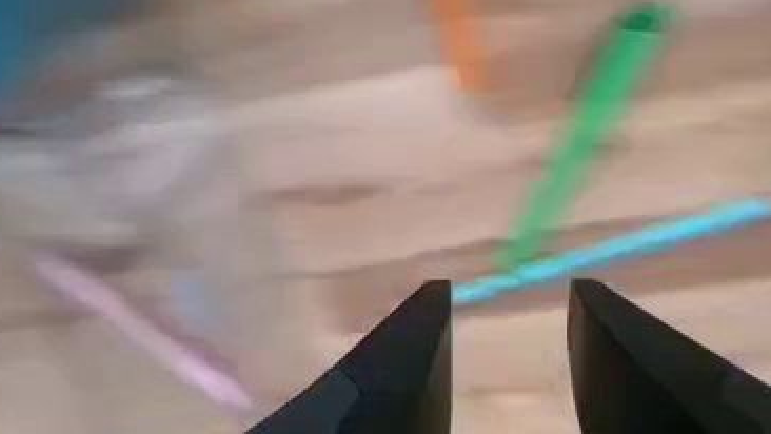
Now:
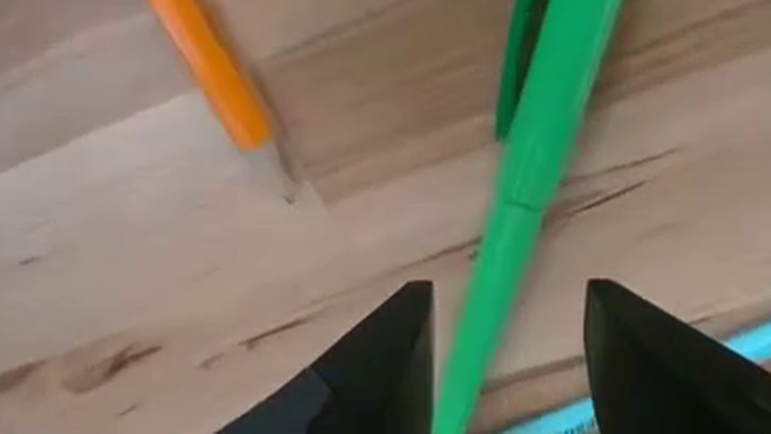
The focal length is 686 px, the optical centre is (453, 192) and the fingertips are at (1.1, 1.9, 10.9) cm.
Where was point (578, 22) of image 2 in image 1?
[624, 70]
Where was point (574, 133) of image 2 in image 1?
[602, 125]
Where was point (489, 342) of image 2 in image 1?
[551, 210]
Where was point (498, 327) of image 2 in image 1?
[558, 204]
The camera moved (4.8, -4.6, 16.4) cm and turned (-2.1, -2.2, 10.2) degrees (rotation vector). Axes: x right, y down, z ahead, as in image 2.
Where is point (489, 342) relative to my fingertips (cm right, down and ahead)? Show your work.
In image 1: (551, 210)
Lens distortion: small
Without the rotation = (551, 210) rotated by (2.1, 2.2, -10.2) degrees = (577, 165)
Shift in y = 165 − 342 = -177 px
Pixels from centre = 165 − 192 = -27 px
Depth = (focal length × move down − pixels from centre × move ahead) ÷ shift = (686 × (-4.6) − (-27) × 16.4) ÷ (-177) = (-3155.6 − (-442.8)) ÷ (-177) = -2712.8 ÷ (-177) = 15.3 cm
Right of the camera = (x − centre x) × depth ÷ focal length = (489 − 453) × 15.3 ÷ 686 = 0.8 cm
Down from the camera = (y − centre y) × depth ÷ focal length = (342 − 192) × 15.3 ÷ 686 = 3.3 cm
From the fingertips = (right, down, depth) − fingertips = (0.8, 3.3, 15.3) − (1.1, 1.9, 10.9) = (-0.3, 1.4, 4.4) cm
Between the fingers? no
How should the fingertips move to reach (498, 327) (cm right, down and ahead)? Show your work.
In image 1: (558, 204)
Lens distortion: small
Without the rotation = (558, 204) rotated by (2.1, 2.2, -10.2) degrees = (583, 158)
Shift in y = 158 − 327 = -169 px
Pixels from centre = 158 − 192 = -34 px
Depth = (focal length × move down − pixels from centre × move ahead) ÷ shift = (686 × (-4.6) − (-34) × 16.4) ÷ (-169) = (-3155.6 − (-557.6)) ÷ (-169) = -2598 ÷ (-169) = 15.4 cm
Right of the camera = (x − centre x) × depth ÷ focal length = (498 − 453) × 15.4 ÷ 686 = 1.0 cm
Down from the camera = (y − centre y) × depth ÷ focal length = (327 − 192) × 15.4 ÷ 686 = 3.0 cm
From the fingertips = (right, down, depth) − fingertips = (1.0, 3.0, 15.4) − (1.1, 1.9, 10.9) = (-0.1, 1.1, 4.5) cm
Between the fingers? no
